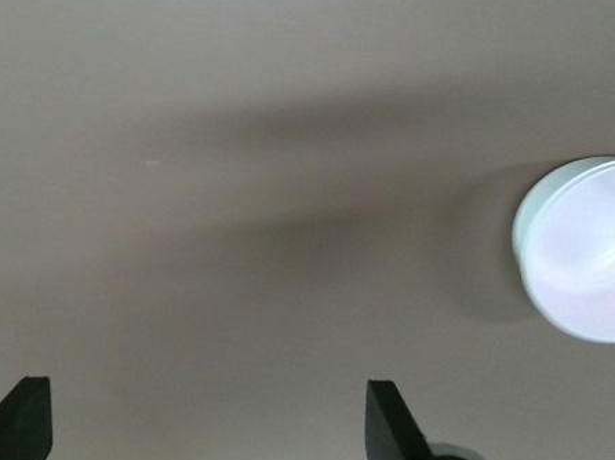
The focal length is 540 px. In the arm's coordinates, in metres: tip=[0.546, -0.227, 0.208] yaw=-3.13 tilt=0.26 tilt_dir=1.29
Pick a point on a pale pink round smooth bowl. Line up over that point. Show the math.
Pale pink round smooth bowl: at (606, 249)
Going straight down, the gripper lands at: (252, 175)
Gap right in the picture ≈ 0.239 m
Gap up in the picture ≈ -0.050 m
Picture right, in the arm's axes = (cos(yaw), sin(yaw)) = (cos(-3.13), sin(-3.13)) = (-1.000, -0.012)
Picture up, in the arm's axes = (-sin(yaw), cos(yaw)) = (0.012, -1.000)
Move = gap right * picture right + gap up * picture up = 0.239 * (-1.000, -0.012) + (-0.050) * (0.012, -1.000) = (-0.240, 0.047) m
Goal = tip + move = (0.546, -0.227) + (-0.240, 0.047) = (0.306, -0.180) m
Length of the move = sqrt((-0.240)^2 + 0.047^2) = 0.245 m
Lined up before the move (within 0.02 m)? 0.245 >= 0.02, so no
